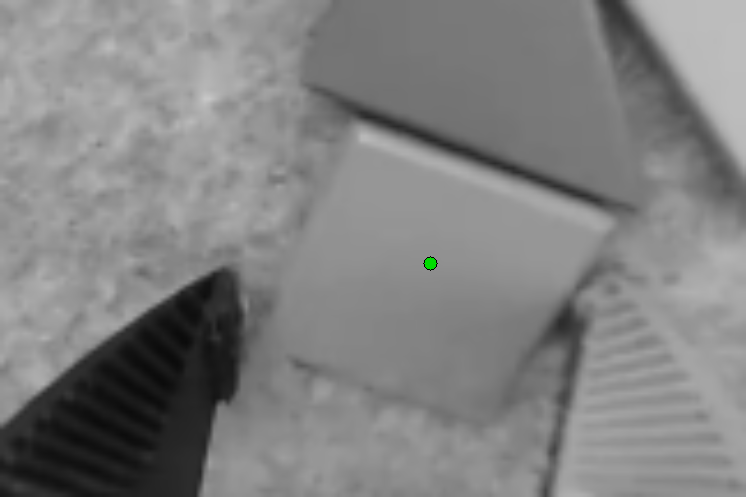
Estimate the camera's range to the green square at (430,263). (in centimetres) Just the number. 10.0
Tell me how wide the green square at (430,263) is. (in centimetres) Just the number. 3.3
